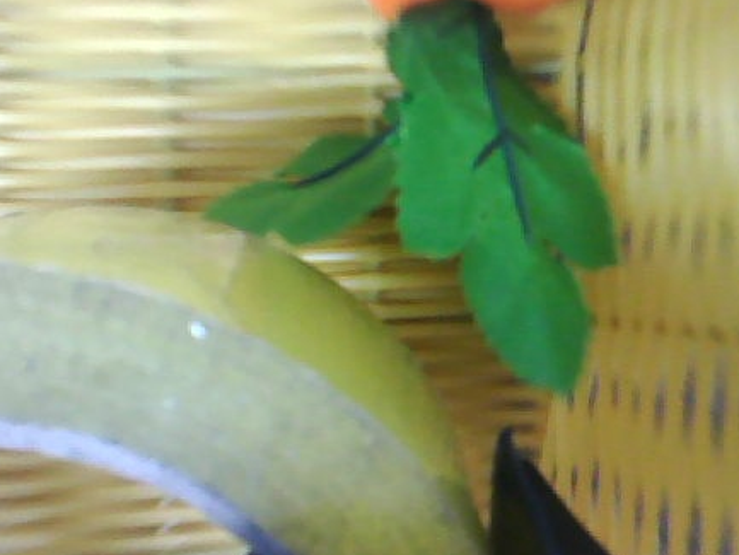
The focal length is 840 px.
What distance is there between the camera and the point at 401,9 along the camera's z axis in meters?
0.136

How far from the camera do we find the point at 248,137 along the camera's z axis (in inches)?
6.68

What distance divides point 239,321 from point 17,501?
0.390 ft

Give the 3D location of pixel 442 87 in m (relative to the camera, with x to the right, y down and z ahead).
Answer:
(0.012, -0.030, 0.133)

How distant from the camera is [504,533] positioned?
98 millimetres

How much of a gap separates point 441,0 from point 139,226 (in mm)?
62

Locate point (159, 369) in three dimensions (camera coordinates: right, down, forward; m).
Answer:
(-0.020, 0.009, 0.080)

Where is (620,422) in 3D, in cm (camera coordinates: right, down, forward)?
(4.6, 2.6, 15.1)

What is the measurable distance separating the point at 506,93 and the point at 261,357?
7.5 cm

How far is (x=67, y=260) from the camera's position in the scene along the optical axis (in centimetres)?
8.0

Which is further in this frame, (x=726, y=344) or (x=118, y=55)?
(x=118, y=55)

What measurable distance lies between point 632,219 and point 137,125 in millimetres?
97

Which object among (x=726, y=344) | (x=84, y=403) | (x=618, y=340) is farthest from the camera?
(x=618, y=340)

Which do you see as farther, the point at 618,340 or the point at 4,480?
the point at 4,480

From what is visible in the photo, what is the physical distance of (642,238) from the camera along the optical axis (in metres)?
0.141

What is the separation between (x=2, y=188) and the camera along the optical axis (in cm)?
17.1

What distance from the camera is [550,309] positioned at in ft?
0.431

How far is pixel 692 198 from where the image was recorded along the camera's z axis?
0.130m

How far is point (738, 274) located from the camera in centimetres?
12.3

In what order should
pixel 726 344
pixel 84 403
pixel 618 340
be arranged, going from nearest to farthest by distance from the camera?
pixel 84 403
pixel 726 344
pixel 618 340

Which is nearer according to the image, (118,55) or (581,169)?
(581,169)
